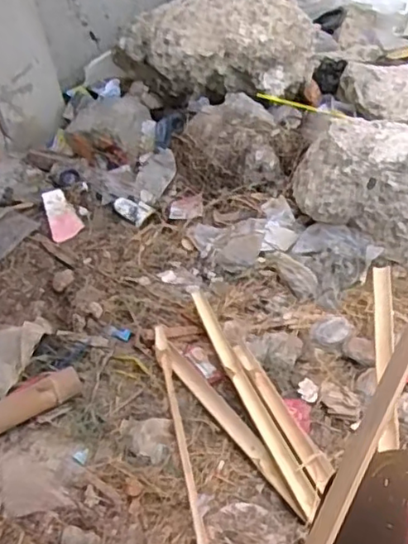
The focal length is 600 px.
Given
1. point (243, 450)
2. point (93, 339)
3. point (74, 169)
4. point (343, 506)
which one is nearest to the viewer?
point (343, 506)

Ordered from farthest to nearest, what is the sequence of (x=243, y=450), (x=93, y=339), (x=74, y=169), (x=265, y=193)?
(x=74, y=169), (x=265, y=193), (x=93, y=339), (x=243, y=450)

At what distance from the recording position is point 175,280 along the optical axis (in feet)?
3.941

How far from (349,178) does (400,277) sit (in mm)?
219

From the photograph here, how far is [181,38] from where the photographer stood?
1.384m

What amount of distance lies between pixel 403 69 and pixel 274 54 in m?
0.301

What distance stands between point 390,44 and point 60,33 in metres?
0.847

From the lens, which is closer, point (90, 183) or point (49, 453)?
point (49, 453)

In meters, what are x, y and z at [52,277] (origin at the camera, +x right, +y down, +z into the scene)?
(-0.305, 0.012, 1.233)

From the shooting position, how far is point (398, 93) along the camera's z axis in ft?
4.450

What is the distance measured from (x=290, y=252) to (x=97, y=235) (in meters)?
0.413

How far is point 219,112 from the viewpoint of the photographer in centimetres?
136.3

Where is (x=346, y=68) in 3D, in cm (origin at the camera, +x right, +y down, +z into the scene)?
(33.2, -47.4, 141.5)

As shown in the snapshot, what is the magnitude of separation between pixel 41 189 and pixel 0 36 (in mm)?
337

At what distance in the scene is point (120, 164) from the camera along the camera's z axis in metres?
1.466

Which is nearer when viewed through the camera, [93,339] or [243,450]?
[243,450]

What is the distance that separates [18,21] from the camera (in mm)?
1389

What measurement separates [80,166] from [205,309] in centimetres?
57.3

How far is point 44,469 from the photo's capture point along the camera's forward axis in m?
0.927

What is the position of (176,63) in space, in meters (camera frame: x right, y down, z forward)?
(-0.060, -0.463, 1.372)

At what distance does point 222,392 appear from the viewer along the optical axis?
1006 millimetres

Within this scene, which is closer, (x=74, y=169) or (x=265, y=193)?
(x=265, y=193)

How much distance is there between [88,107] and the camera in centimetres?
150.9
